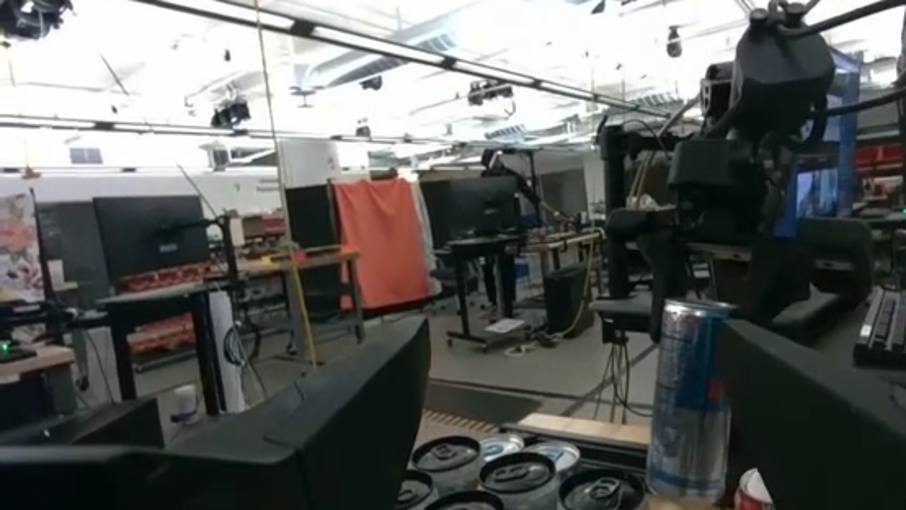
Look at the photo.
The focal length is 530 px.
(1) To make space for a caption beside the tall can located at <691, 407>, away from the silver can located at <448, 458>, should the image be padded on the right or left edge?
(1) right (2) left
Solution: 1
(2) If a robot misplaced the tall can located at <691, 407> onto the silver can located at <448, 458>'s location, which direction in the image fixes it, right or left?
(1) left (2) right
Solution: 2
